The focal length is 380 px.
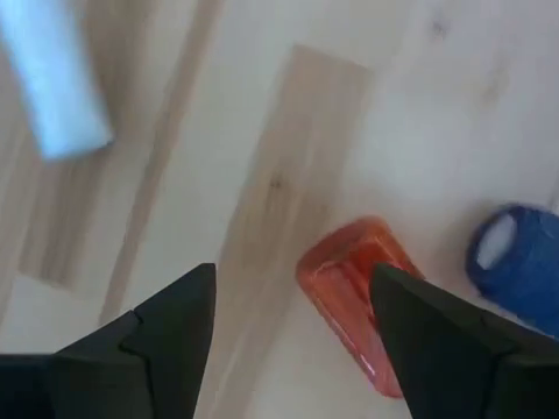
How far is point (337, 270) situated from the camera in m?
0.150

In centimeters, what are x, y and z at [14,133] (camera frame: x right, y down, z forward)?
(-11.5, -3.3, 15.6)

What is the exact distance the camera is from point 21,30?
13.3 centimetres

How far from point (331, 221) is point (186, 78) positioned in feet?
0.285

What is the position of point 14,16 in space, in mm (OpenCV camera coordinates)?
(-97, -71, 131)

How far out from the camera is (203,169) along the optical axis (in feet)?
0.531

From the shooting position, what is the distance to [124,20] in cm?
15.3

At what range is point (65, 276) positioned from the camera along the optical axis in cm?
16.5

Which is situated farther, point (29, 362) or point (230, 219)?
point (230, 219)

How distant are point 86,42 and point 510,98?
0.590ft

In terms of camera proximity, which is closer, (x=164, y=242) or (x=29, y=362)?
(x=29, y=362)

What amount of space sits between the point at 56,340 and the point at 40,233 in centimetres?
5.1

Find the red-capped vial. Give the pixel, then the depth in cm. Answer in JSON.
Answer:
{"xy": [355, 296], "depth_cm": 14.7}

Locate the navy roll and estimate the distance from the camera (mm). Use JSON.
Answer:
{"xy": [546, 274], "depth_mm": 140}

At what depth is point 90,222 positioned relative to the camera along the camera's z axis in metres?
0.163

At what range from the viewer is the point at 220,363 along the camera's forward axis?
0.174 meters

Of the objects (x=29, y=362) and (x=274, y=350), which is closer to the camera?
(x=29, y=362)

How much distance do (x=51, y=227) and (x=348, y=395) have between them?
0.514 feet

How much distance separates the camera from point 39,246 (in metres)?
0.163
